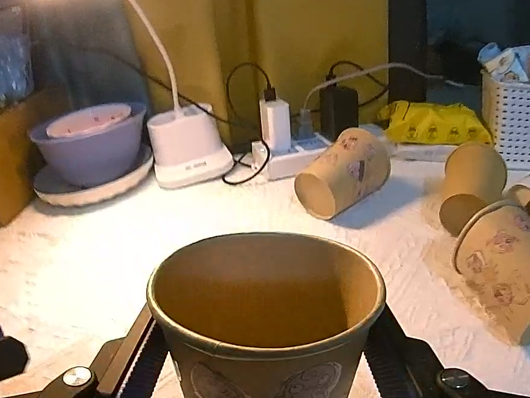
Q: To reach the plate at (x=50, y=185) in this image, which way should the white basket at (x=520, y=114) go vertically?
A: down
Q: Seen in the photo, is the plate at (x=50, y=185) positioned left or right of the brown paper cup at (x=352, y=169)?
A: left
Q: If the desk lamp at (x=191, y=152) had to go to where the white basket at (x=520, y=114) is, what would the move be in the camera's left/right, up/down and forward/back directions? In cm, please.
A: right 41.2, up 4.2 and back 11.1
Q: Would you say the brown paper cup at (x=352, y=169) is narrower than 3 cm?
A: No
